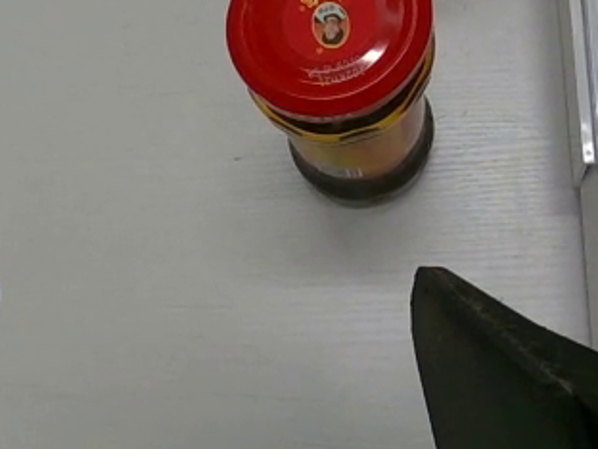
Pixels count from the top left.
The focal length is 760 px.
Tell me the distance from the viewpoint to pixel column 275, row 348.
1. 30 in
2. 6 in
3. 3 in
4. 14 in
4. 14 in
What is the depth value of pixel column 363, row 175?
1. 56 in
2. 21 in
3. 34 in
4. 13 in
4. 13 in
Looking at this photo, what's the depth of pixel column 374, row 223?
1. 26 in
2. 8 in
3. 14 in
3. 14 in
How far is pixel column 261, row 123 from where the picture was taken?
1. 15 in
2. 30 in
1. 15 in
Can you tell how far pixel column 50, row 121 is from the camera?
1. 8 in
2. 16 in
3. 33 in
2. 16 in
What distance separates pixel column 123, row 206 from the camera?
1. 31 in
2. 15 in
2. 15 in
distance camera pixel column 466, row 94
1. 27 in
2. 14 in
2. 14 in
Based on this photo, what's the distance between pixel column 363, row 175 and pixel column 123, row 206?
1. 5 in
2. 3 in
1. 5 in
